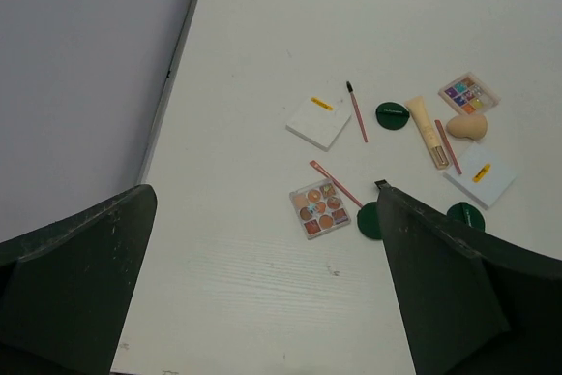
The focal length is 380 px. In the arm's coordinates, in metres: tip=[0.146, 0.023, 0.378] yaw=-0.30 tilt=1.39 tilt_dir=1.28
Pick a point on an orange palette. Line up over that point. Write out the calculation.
Orange palette: pixel (317, 203)
Where the gripper would land: (284, 306)
Offset right in the picture ≈ 0.047 m
Offset up in the picture ≈ 0.136 m
Picture right, in the arm's axes = (cos(yaw), sin(yaw)) = (cos(-0.30), sin(-0.30)) = (0.955, -0.296)
Picture up, in the arm's axes = (-sin(yaw), cos(yaw)) = (0.296, 0.955)
Move = offset right × picture right + offset up × picture up = 0.047 × (0.955, -0.296) + 0.136 × (0.296, 0.955) = (0.085, 0.116) m
Goal = tip + move = (0.146, 0.023) + (0.085, 0.116) = (0.231, 0.139) m
Length of the move = √(0.085² + 0.116²) = 0.144 m
Already lined up (within 0.02 m)? 0.144 ≥ 0.02, so no
